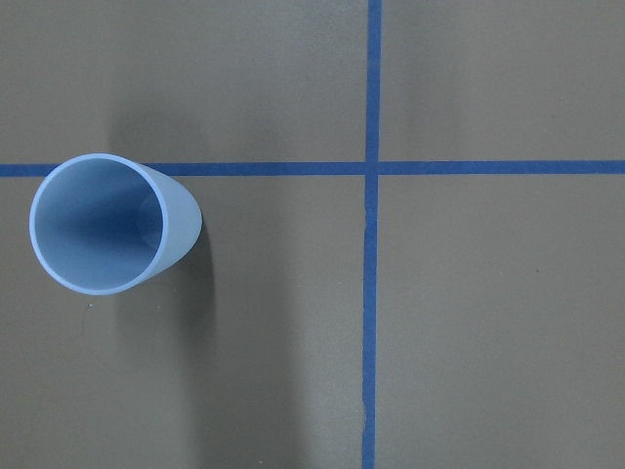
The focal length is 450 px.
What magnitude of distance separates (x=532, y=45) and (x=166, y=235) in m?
0.29

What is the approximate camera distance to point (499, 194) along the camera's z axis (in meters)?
0.34

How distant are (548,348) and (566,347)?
1.4 centimetres

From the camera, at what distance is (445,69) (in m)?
0.34

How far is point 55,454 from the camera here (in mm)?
371

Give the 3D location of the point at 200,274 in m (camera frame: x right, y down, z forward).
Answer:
(-0.089, 0.033, 0.357)

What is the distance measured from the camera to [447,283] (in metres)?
0.35

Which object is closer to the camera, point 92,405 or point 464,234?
point 464,234

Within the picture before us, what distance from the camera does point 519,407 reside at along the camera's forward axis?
352 mm

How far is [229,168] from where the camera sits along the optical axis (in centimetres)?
35.0

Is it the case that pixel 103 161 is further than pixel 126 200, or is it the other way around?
pixel 126 200

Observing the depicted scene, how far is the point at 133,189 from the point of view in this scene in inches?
13.14

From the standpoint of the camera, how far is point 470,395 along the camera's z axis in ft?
1.16

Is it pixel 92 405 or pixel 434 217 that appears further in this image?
pixel 92 405

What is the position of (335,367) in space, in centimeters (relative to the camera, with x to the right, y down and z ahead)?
(1.8, 10.7, 35.7)

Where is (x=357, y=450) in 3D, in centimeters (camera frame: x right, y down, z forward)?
(3.6, 17.4, 36.0)

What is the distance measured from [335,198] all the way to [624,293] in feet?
0.76

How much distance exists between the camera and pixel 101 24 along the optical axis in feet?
1.14

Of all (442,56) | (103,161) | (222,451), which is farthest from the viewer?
(222,451)

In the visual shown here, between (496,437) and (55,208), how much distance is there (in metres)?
0.36

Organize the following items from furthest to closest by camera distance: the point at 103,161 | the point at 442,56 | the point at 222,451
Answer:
the point at 222,451
the point at 442,56
the point at 103,161

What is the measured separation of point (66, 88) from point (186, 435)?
292 mm

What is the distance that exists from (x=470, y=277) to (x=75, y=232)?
0.28m
